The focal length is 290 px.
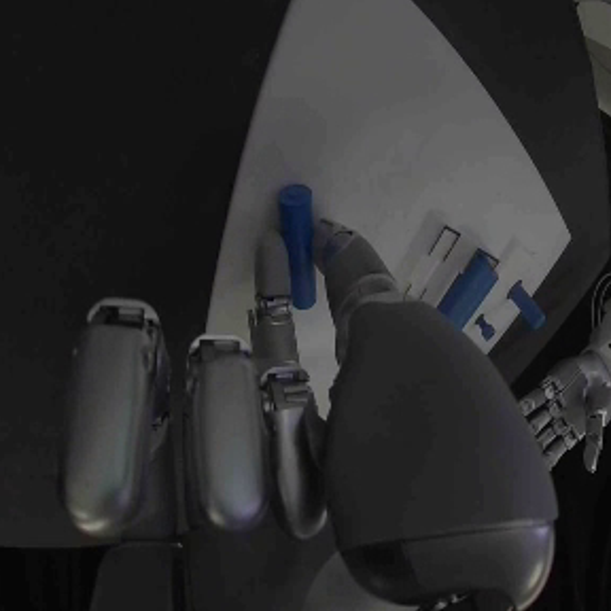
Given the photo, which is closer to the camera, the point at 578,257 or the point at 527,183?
the point at 527,183

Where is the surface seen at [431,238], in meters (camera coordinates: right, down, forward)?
(0.082, -0.036, 0.174)

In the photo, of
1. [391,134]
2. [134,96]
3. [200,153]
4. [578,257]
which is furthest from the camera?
[578,257]

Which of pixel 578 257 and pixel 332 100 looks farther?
pixel 578 257

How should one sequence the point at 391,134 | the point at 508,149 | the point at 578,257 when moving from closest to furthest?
the point at 391,134 < the point at 508,149 < the point at 578,257

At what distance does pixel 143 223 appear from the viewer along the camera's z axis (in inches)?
4.26

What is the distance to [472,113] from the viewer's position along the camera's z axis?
129mm

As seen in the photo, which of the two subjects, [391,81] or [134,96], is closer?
[134,96]

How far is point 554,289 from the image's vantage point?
34.9 centimetres

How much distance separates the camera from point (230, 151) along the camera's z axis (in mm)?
106

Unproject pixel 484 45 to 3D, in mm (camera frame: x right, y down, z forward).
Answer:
(90, -112, 108)

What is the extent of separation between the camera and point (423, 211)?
0.521 feet

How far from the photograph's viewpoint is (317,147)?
4.59 inches

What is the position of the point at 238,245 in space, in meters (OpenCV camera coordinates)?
(-0.031, -0.022, 0.130)

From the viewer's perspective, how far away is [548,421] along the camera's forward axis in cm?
29.0

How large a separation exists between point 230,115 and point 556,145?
0.818 feet

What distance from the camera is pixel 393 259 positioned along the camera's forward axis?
174 millimetres

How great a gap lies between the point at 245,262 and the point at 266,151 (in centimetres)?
4.4

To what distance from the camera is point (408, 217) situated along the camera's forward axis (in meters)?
0.158

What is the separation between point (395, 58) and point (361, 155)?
0.130ft

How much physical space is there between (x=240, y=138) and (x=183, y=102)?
25 mm

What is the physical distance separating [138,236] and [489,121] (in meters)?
0.192

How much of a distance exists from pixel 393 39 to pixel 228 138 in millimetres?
76
